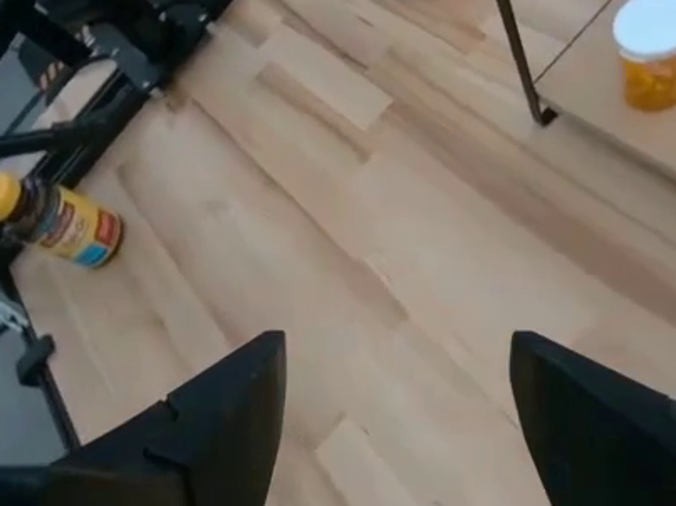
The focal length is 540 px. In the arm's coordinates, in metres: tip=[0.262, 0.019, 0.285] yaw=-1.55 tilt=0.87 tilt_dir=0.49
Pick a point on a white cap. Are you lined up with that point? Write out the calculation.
White cap: at (661, 14)
Going straight down, the gripper lands at: (584, 439)
Gap right in the image ≈ 0.087 m
Gap up in the image ≈ 0.219 m
Image right, in the arm's axes = (cos(yaw), sin(yaw)) = (cos(-1.55), sin(-1.55)) = (0.021, -1.000)
Image up, in the arm's axes = (-sin(yaw), cos(yaw)) = (1.000, 0.021)
Move = gap right · image right + gap up · image up = 0.087 · (0.021, -1.000) + 0.219 · (1.000, 0.021) = (0.221, -0.082) m
Target = tip + move = (0.262, 0.019) + (0.221, -0.082) = (0.483, -0.063) m
Distance to move = √(0.221² + (-0.082)²) = 0.236 m
Lined up (within 0.02 m)? 0.236 ≥ 0.02, so no
